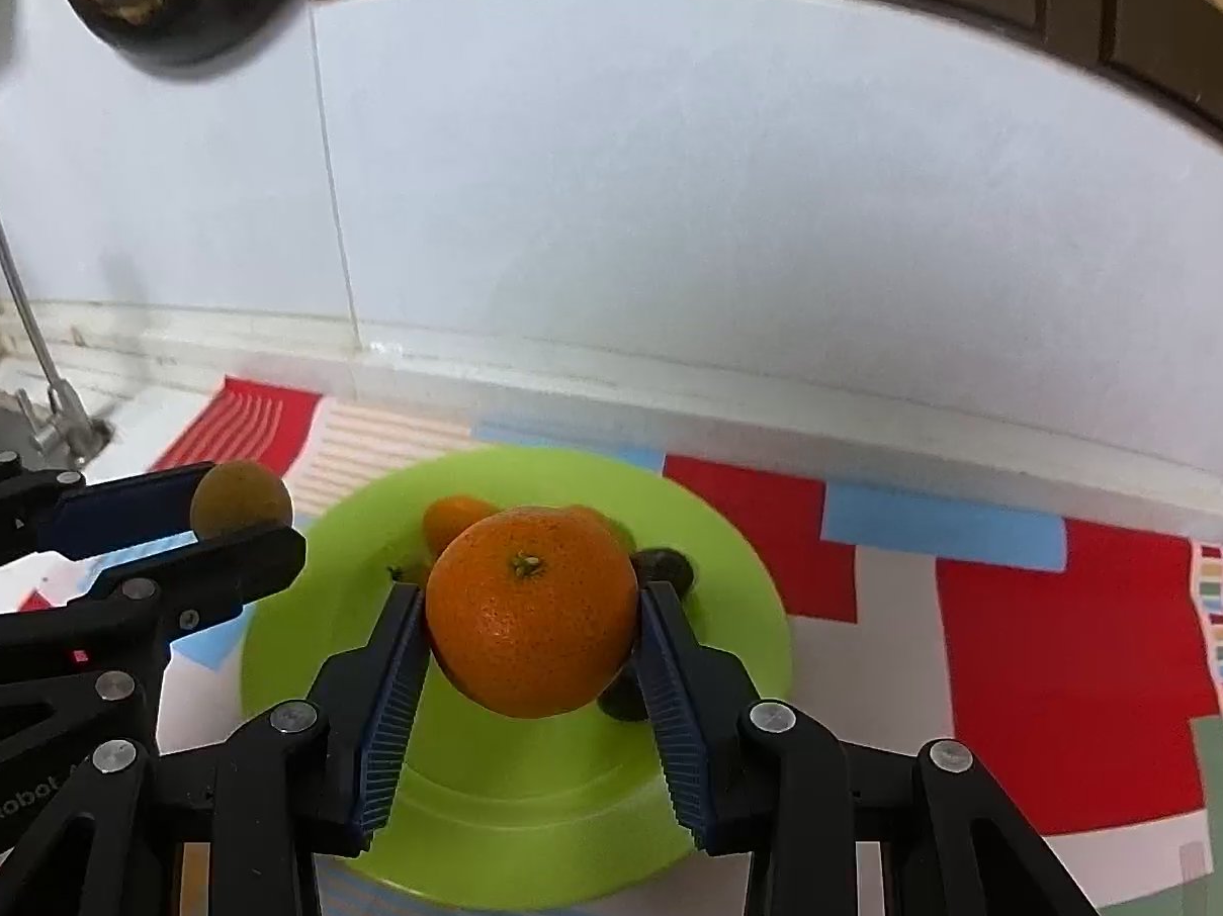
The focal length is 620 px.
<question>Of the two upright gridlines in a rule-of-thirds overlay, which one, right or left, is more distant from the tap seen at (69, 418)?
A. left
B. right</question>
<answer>B</answer>
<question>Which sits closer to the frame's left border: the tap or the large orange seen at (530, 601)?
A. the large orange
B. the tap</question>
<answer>B</answer>
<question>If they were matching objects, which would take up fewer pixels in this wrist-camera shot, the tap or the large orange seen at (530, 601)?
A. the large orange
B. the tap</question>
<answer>B</answer>
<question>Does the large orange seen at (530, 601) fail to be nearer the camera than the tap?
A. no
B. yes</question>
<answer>A</answer>
